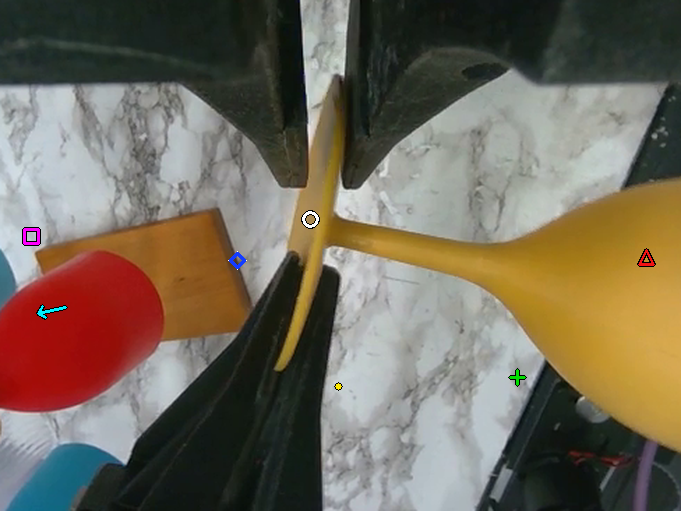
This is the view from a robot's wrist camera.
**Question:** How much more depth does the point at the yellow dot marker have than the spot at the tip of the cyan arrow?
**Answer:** Around 264 millimeters

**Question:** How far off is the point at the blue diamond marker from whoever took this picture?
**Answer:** Around 519 millimeters

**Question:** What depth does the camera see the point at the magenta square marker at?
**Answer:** Around 561 millimeters

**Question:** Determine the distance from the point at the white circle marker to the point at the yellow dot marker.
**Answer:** Around 431 millimeters

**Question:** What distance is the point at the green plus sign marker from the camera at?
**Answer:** Around 506 millimeters

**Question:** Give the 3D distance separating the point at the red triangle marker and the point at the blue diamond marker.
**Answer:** Around 424 millimeters

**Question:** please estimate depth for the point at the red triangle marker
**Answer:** Around 130 millimeters

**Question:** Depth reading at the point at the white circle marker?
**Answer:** Around 141 millimeters

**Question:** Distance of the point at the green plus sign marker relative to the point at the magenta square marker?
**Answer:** Around 507 millimeters

